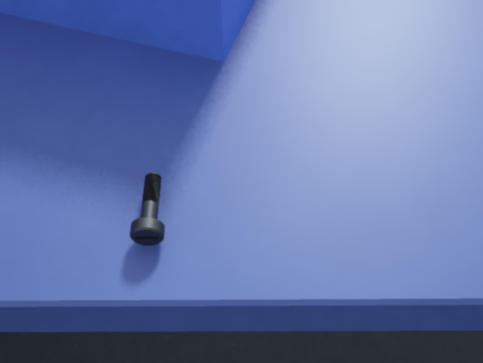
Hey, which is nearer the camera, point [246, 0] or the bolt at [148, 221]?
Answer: The bolt at [148, 221].
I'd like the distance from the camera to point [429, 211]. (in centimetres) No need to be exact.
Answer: Around 30 cm.
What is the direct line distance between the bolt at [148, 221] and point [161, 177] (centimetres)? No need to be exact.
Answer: Around 3 cm.
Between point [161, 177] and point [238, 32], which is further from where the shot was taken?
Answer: Point [238, 32].
